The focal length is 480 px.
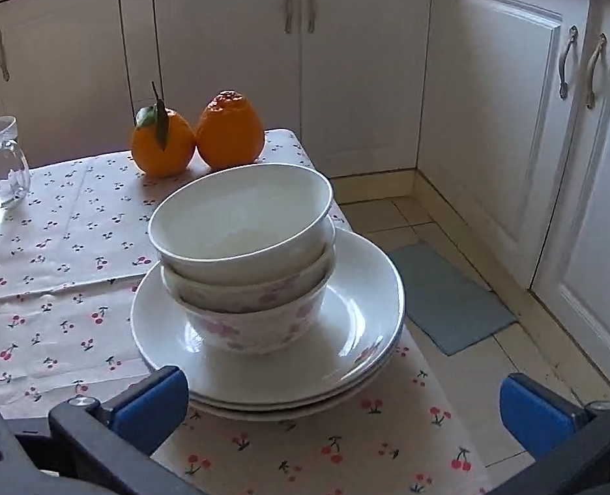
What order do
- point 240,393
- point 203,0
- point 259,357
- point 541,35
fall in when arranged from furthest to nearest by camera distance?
1. point 203,0
2. point 541,35
3. point 259,357
4. point 240,393

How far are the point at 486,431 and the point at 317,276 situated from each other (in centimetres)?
75.9

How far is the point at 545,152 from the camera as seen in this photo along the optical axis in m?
0.892

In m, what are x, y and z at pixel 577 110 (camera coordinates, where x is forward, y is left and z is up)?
(0.776, -0.501, 0.261)

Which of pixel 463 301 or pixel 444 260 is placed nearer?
pixel 463 301

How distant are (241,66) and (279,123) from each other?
8.08 inches

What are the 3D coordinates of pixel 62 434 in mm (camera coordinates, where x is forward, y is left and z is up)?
(76, 45, -33)

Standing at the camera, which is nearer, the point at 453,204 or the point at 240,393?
the point at 240,393

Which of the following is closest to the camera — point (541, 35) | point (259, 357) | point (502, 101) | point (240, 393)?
point (240, 393)

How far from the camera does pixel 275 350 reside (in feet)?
1.013

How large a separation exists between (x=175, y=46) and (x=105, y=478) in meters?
1.267

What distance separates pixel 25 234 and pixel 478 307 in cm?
101.9

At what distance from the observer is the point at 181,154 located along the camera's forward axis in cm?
54.5

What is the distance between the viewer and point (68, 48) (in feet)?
3.543

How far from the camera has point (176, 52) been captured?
1169mm

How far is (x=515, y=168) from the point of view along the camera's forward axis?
1011 mm

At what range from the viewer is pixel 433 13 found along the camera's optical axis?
48.29 inches

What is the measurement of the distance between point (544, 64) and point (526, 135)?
17.0 centimetres

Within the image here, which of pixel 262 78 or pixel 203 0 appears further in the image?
pixel 262 78

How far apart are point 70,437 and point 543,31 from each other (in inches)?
39.50

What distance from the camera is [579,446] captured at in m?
0.068

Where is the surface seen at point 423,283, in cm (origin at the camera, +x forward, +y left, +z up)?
(123.3, -30.8, -9.3)

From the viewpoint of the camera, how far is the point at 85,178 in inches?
22.44
